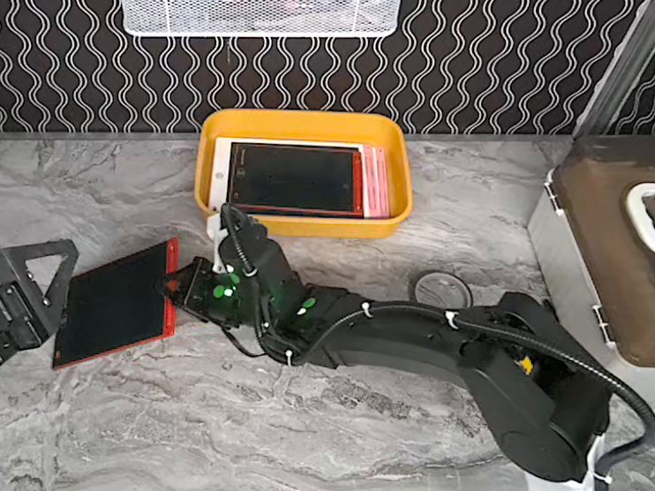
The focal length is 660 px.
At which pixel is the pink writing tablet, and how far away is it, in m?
(377, 189), 1.125 m
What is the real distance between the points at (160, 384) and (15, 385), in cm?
20.5
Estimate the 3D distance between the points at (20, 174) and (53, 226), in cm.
13.6
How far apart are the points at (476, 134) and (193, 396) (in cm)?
74.2
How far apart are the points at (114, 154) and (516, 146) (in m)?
0.74
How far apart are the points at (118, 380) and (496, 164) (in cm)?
76.1
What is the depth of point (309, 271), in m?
1.05
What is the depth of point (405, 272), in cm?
104.5
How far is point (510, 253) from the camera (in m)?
1.07
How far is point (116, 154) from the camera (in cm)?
120.1
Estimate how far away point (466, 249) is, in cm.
108.1
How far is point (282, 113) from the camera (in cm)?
122.9
